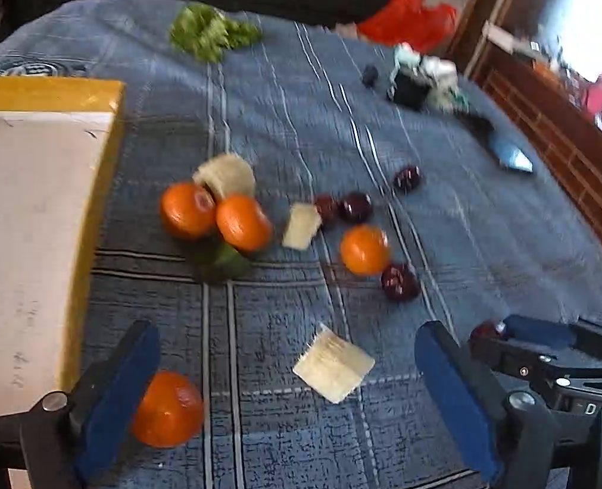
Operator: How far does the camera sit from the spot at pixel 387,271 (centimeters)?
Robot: 24.3 cm
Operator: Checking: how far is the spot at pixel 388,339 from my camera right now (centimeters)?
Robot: 22.5 cm
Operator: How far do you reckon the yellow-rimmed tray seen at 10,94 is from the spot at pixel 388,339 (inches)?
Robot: 14.9 in
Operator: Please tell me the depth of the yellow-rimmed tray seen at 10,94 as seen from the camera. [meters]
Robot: 0.237 m
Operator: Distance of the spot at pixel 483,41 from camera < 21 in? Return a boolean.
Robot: false
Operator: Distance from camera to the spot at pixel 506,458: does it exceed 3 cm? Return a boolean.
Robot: true
